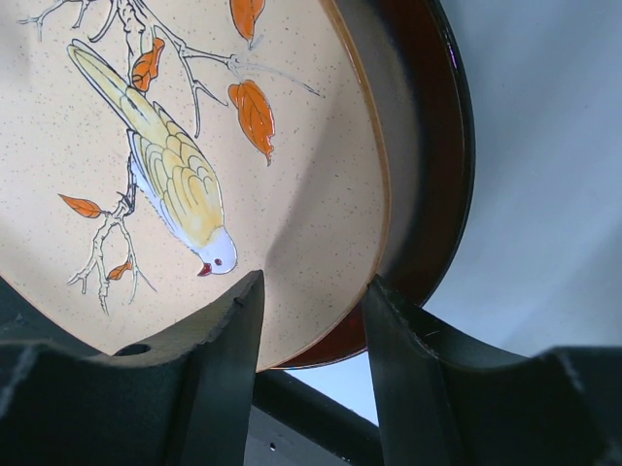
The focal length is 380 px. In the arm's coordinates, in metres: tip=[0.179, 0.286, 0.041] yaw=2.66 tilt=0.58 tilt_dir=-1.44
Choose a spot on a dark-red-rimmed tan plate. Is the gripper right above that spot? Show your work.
Dark-red-rimmed tan plate: at (442, 147)
Where the gripper would land: (308, 269)
Error right in the picture ≈ 0.043 m
Error up in the picture ≈ 0.049 m
Picture right, in the arm's axes = (cos(yaw), sin(yaw)) = (cos(2.66), sin(2.66)) = (-0.886, 0.463)
Picture up, in the arm's axes = (-sin(yaw), cos(yaw)) = (-0.463, -0.886)
Move = error right × picture right + error up × picture up = 0.043 × (-0.886, 0.463) + 0.049 × (-0.463, -0.886) = (-0.061, -0.024) m
Target = tip + move = (0.179, 0.286) + (-0.061, -0.024) = (0.118, 0.262) m
Length of the move = √((-0.061)² + (-0.024)²) = 0.066 m
Lined up (within 0.02 m)? 0.066 ≥ 0.02, so no
